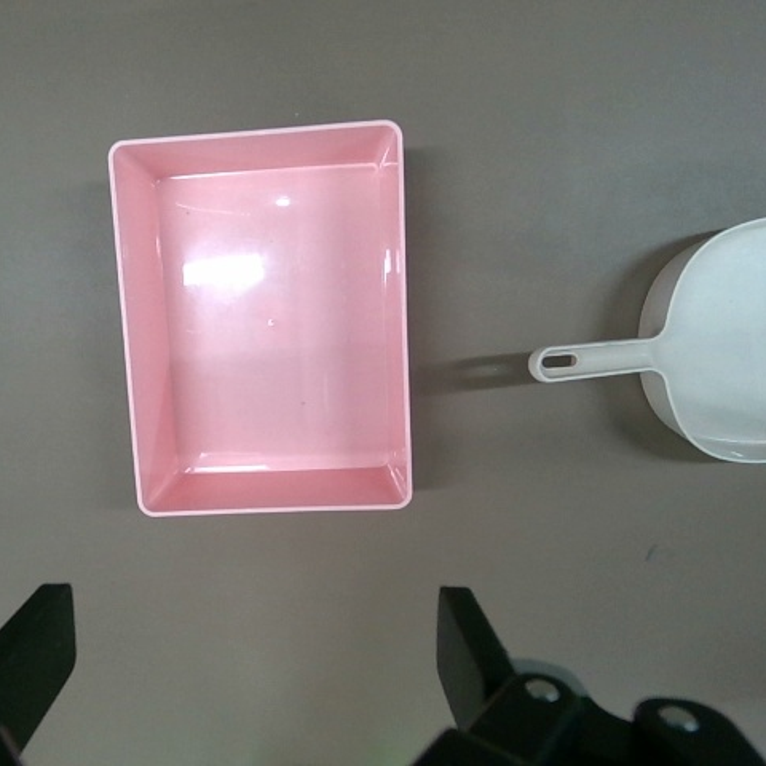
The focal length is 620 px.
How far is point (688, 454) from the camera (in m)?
0.617
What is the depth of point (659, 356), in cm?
54.6
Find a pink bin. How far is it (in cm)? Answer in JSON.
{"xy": [267, 319], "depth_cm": 61.6}
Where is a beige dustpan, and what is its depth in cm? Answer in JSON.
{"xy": [738, 342], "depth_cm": 59.9}
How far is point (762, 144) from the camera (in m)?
0.575
